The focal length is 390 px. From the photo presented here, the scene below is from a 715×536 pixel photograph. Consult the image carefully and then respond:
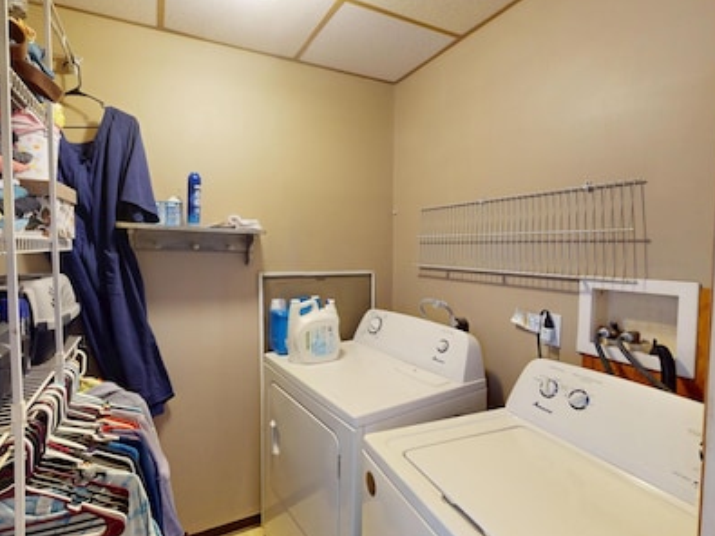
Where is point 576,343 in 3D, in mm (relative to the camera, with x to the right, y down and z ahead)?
(776, 270, 1484)

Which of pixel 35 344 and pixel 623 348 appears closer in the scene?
pixel 35 344

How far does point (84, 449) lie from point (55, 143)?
0.77 metres

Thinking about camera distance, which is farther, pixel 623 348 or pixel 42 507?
pixel 623 348

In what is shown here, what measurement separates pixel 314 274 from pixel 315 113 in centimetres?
92

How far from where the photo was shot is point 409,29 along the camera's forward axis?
1892mm

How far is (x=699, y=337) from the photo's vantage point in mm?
1175

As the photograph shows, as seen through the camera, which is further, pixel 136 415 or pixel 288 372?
pixel 288 372

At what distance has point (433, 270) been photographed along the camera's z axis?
2.18 meters

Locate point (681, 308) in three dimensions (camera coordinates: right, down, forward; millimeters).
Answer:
(921, 117, 1210)

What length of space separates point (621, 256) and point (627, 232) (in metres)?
0.08

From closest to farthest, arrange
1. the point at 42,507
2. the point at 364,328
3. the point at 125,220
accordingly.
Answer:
the point at 42,507 < the point at 125,220 < the point at 364,328

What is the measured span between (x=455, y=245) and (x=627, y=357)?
0.90 meters

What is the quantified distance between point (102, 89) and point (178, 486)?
194 centimetres

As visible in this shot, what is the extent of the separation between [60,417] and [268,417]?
3.91 ft

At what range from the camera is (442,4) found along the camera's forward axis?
1695 millimetres

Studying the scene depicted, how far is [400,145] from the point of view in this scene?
2439mm

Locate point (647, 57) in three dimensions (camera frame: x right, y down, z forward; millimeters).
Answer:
(889, -654, 1295)

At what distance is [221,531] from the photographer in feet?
6.71

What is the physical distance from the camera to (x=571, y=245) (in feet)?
4.98

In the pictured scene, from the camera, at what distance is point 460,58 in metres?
1.99

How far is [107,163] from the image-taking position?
1624mm

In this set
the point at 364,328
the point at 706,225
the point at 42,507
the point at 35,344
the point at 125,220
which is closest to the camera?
the point at 42,507
